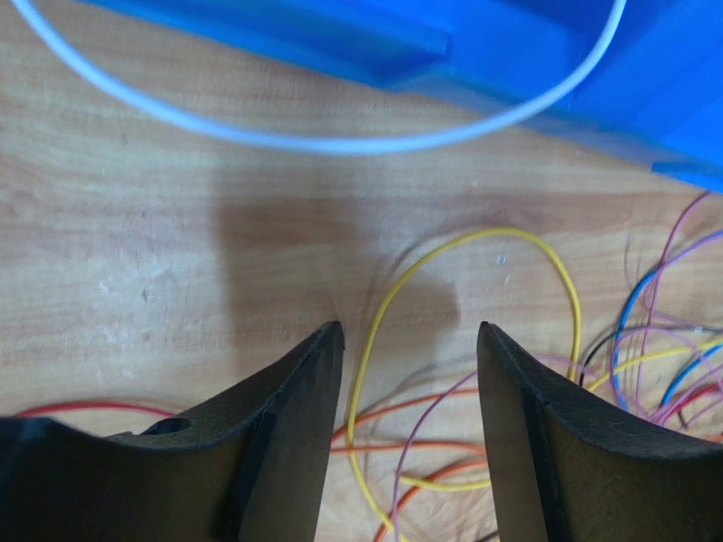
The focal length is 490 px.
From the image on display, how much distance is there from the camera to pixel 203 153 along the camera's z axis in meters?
0.137

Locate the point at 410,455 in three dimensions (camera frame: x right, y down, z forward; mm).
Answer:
(18, 64, 169)

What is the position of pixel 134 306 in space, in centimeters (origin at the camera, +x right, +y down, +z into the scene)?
(-6.2, 1.0, 14.2)

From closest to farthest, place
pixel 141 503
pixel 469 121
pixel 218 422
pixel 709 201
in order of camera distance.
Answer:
pixel 141 503 → pixel 218 422 → pixel 469 121 → pixel 709 201

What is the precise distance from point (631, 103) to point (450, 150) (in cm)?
6.4

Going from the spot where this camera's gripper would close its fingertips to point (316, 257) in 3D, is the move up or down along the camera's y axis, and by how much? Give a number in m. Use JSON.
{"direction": "up", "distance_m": 0.024}

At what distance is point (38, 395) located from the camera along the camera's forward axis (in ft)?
0.466

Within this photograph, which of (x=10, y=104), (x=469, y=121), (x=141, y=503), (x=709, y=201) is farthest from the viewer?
(x=709, y=201)

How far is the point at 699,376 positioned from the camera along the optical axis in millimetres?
188

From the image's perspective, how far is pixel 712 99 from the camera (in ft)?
0.287

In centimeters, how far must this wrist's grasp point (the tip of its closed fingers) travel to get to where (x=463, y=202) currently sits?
4.6

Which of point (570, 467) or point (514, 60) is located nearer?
point (570, 467)

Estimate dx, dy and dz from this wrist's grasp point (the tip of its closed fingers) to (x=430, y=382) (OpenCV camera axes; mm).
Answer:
(9, 17, 17)

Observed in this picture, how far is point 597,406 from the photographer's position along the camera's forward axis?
8.2cm

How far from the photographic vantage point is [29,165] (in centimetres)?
13.0

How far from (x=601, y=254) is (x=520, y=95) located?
0.100 m

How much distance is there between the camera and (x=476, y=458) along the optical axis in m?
0.175

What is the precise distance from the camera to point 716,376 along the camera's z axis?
0.621ft

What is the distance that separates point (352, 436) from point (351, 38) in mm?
121

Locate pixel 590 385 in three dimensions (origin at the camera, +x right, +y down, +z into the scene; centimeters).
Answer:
(8.7, 4.4, 17.8)

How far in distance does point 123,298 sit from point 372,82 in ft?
0.294

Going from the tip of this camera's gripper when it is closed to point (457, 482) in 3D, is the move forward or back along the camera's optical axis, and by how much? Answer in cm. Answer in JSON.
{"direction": "forward", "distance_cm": 2.7}

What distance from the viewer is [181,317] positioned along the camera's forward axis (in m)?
0.145

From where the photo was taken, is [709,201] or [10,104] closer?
[10,104]

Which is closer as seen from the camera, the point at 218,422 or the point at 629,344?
the point at 218,422

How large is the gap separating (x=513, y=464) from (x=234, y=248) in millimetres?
94

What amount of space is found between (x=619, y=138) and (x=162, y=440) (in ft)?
0.352
